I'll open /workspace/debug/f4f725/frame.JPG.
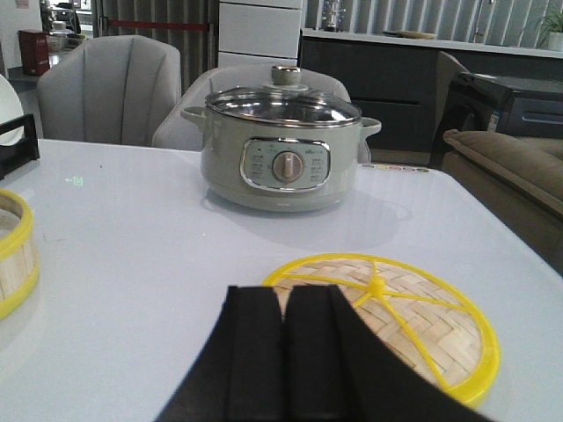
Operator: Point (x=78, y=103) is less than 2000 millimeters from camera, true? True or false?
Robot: true
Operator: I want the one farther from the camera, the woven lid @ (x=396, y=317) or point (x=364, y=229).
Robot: point (x=364, y=229)
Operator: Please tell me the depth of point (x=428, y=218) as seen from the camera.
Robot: 668 millimeters
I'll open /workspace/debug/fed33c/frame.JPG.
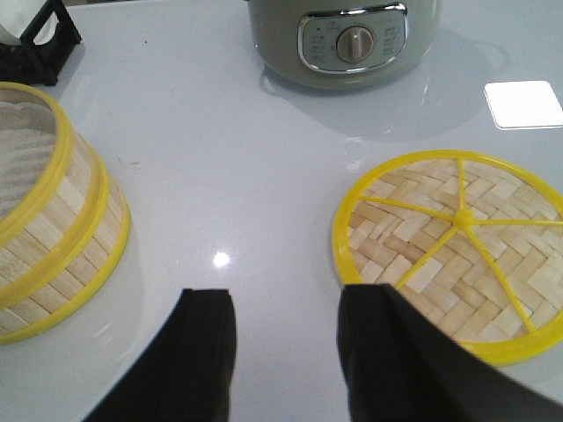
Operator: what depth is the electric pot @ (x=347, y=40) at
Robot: 471 millimeters
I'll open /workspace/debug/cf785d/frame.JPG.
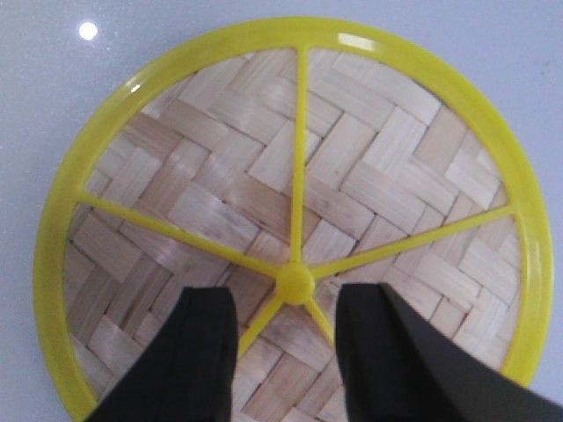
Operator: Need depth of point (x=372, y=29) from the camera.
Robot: 188 millimeters
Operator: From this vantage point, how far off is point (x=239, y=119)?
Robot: 177 millimeters
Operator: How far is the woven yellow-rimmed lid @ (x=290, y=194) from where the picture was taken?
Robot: 167 millimeters
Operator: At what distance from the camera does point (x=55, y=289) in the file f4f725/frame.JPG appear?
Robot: 428 millimeters
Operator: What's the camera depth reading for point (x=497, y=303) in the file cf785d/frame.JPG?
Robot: 178 millimeters
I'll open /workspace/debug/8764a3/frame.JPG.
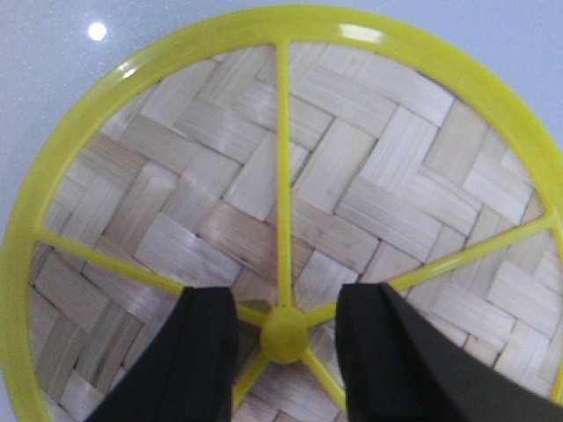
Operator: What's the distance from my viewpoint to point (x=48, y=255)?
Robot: 157 millimeters
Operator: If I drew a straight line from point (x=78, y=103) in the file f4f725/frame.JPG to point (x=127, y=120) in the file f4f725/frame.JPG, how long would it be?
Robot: 174 millimeters
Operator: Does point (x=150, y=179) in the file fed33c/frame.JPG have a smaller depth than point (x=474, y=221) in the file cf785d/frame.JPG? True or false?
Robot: false
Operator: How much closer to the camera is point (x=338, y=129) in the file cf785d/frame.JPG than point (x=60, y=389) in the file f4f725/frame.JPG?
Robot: 144 millimeters
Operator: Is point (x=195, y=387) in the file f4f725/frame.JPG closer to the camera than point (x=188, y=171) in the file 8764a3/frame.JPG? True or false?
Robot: true
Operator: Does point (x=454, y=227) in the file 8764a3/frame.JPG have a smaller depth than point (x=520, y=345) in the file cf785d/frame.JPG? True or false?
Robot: true
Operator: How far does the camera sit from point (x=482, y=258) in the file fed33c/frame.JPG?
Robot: 361 millimeters
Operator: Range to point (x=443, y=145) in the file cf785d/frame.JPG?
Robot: 180 millimeters
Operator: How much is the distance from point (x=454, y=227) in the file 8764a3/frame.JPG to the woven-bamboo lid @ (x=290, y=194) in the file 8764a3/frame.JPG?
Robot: 55 millimeters
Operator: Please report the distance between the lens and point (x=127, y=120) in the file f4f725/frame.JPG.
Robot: 1500 millimeters
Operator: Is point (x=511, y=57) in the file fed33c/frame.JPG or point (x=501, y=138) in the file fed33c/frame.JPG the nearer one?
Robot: point (x=501, y=138) in the file fed33c/frame.JPG
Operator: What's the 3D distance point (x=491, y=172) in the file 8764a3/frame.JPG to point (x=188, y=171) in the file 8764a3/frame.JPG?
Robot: 103 millimeters
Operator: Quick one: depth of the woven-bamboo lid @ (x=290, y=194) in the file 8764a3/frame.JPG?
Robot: 141 millimeters
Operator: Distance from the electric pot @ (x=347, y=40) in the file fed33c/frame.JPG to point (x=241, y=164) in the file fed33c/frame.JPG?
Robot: 180 millimeters
